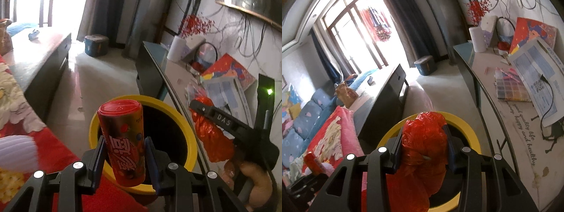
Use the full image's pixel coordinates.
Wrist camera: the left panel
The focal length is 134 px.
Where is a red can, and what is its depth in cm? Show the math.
Position in the image: (124, 145)
Opposite edges: (106, 144), (144, 142)
Apparent span = sqrt((144 - 106)^2 + (144 - 142)^2) = 38 px
Physical span: about 2.9 cm
Distance = focal length * physical span / apparent span = 134 * 2.9 / 38 = 10.2 cm
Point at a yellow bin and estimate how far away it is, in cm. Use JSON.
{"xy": [189, 136], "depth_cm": 32.8}
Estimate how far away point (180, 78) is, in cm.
74.3
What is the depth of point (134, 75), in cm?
150.3
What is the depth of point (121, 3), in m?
1.457
